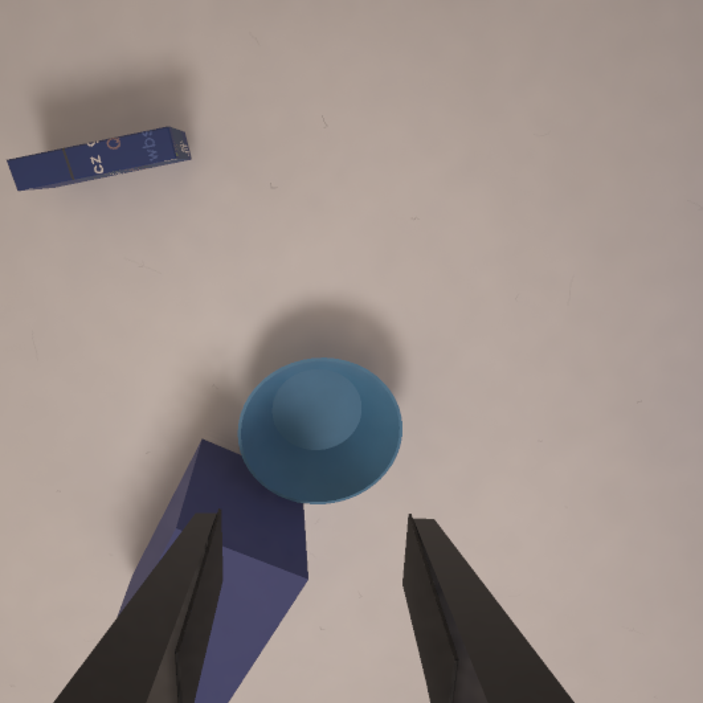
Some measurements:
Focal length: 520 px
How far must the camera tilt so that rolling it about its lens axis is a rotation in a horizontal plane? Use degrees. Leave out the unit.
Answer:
21
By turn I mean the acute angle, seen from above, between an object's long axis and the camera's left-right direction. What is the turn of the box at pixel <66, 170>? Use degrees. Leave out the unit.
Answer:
9
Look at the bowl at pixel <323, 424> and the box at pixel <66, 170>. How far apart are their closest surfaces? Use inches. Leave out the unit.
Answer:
4.8
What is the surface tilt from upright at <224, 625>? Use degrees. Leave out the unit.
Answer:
90
